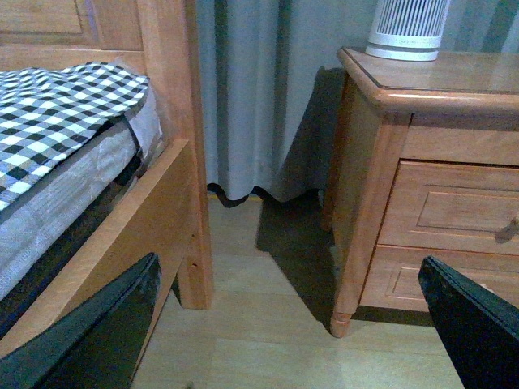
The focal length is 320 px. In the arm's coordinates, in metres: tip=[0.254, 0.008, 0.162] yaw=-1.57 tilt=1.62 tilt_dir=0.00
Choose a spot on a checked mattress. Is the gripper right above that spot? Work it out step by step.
Checked mattress: pixel (60, 115)
Spot straight below the gripper: below the image
Offset right in the image ~ -0.190 m
Offset up in the image ~ 0.219 m
Image right, in the arm's axes = (cos(yaw), sin(yaw)) = (cos(-1.57), sin(-1.57)) = (0.001, -1.000)
Image up, in the arm's axes = (-sin(yaw), cos(yaw)) = (1.000, 0.001)
Move = offset right * image right + offset up * image up = -0.190 * (0.001, -1.000) + 0.219 * (1.000, 0.001) = (0.219, 0.190) m
Goal = tip + move = (0.254, 0.008) + (0.219, 0.190) = (0.473, 0.198) m
Distance to move = sqrt(0.219**2 + 0.190**2) = 0.290 m
Lined up (within 0.02 m)? 0.290 >= 0.02, so no
